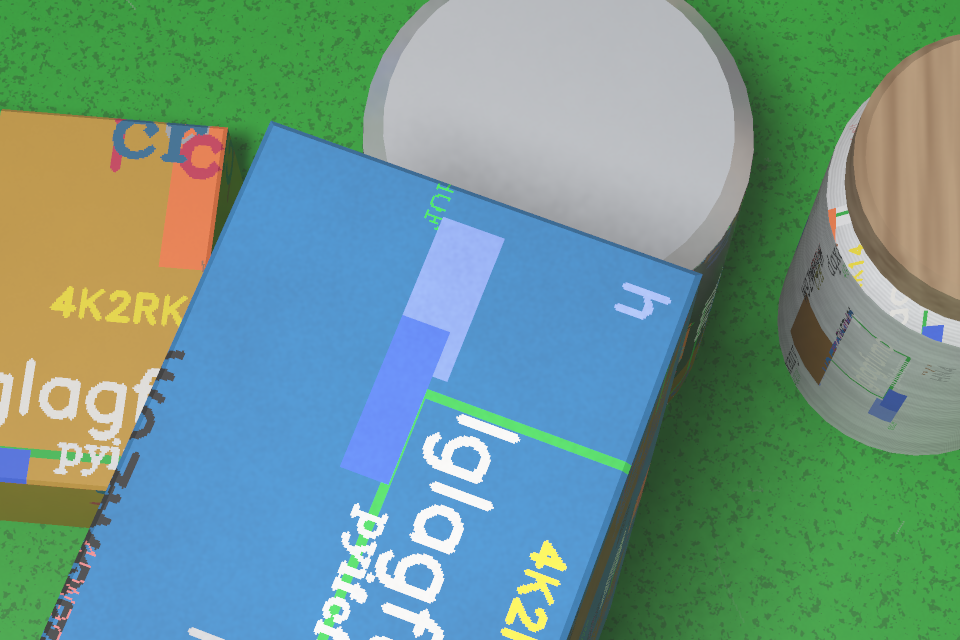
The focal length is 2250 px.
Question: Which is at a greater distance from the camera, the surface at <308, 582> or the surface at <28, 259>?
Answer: surface at <28, 259>

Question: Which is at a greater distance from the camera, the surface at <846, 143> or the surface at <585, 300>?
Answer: surface at <846, 143>

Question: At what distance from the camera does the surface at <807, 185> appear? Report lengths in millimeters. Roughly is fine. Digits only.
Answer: 537

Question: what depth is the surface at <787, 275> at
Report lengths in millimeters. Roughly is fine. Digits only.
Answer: 511

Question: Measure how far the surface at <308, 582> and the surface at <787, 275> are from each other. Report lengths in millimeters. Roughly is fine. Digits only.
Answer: 255

